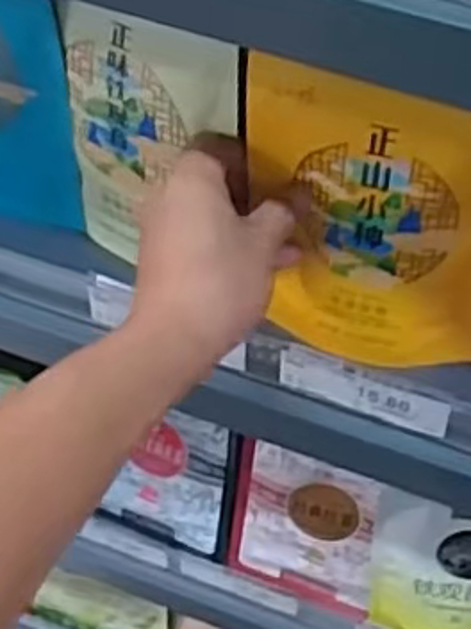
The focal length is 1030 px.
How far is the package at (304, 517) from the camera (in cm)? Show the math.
Opposite edges: (245, 438), (363, 618)
Real size ≈ 16.4 cm
Apparent size = √((363 − 245)² + (618 − 438)²) = 215 px
Depth = focal length × real size ÷ apparent size = 1030 × 16.4 ÷ 215 = 78.6 cm
